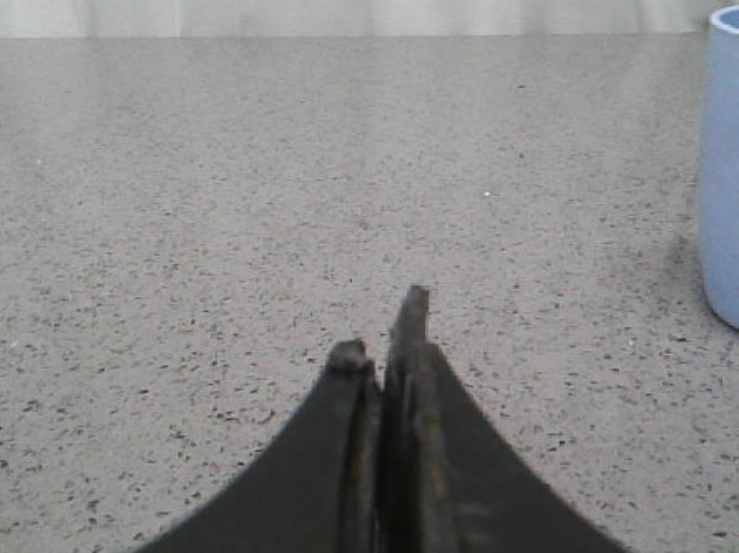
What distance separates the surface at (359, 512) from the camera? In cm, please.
The surface at (359, 512) sits about 8.6 cm away.
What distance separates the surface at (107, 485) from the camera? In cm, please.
The surface at (107, 485) sits about 23.1 cm away.
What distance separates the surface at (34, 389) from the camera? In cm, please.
The surface at (34, 389) sits about 27.2 cm away.
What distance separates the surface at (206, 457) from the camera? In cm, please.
The surface at (206, 457) sits about 24.0 cm away.
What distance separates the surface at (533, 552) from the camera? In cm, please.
The surface at (533, 552) sits about 6.9 cm away.
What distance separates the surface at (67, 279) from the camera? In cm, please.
The surface at (67, 279) sits about 34.0 cm away.
